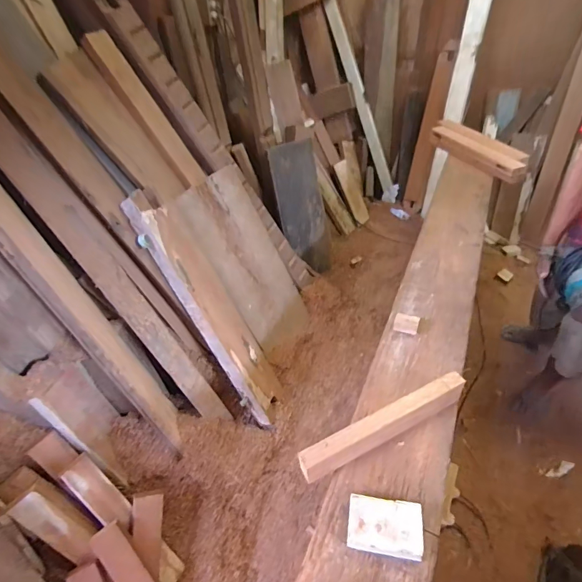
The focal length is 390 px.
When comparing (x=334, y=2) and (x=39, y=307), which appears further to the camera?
(x=334, y=2)

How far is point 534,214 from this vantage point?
2307mm

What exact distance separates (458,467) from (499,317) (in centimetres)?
91.9

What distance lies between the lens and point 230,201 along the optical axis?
1.275 m

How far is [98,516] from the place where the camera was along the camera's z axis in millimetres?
954

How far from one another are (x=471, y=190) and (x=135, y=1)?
1.563 meters

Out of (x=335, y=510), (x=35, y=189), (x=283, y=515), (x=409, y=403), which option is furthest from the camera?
(x=283, y=515)

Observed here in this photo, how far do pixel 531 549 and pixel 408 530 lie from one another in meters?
0.845

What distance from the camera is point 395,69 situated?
2353 millimetres

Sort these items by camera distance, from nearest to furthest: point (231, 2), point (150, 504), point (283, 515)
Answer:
point (150, 504)
point (283, 515)
point (231, 2)

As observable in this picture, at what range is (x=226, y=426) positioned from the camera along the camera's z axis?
123.4 cm

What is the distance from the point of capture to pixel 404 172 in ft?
8.399

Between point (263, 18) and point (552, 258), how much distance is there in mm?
1996

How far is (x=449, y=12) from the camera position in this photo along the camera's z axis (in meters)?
2.067

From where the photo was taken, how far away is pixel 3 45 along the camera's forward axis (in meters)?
0.906

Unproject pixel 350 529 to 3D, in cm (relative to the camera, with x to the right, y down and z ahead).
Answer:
(10.0, 40.1, 63.8)

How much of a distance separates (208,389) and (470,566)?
0.974m

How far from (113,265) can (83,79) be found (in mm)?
490

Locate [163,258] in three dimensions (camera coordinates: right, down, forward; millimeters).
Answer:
(-343, -88, 1050)

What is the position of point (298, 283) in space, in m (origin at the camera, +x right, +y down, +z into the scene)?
(0.030, -0.029, 1.564)

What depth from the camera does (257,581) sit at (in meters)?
1.043

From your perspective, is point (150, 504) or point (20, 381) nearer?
point (20, 381)

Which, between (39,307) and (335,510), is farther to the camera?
(39,307)
